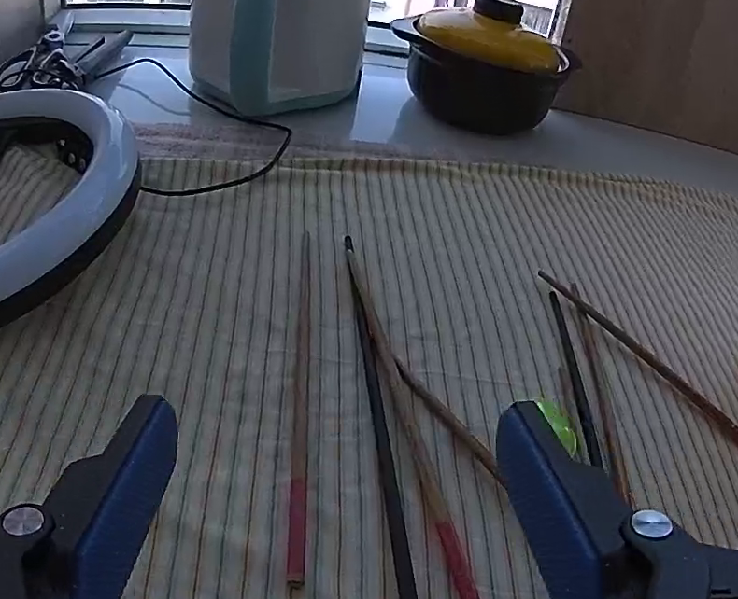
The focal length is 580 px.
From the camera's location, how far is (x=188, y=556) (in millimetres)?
205

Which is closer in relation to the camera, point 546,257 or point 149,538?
point 149,538

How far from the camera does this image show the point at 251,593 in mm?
200

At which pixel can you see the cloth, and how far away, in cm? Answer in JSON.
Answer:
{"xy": [190, 324], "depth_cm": 29.3}

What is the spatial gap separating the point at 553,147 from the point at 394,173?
0.661 feet

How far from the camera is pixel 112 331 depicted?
27.7cm

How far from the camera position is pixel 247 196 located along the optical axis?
382 mm

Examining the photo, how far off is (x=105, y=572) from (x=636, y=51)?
69.7 cm

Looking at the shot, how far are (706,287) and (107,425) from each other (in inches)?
16.67

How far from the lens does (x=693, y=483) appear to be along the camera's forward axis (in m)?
0.27

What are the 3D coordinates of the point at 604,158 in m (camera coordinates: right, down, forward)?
(0.245, -0.142, 0.547)

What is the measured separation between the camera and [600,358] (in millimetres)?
328

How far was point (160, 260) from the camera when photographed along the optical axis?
12.69 inches

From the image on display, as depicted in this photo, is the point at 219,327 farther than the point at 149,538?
Yes

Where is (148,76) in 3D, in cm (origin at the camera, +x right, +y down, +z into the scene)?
(-21.9, -22.2, 51.4)

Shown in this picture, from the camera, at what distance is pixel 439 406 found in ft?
0.92

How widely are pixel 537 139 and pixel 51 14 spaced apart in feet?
1.94

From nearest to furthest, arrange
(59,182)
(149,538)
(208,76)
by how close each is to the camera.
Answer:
(149,538) → (59,182) → (208,76)
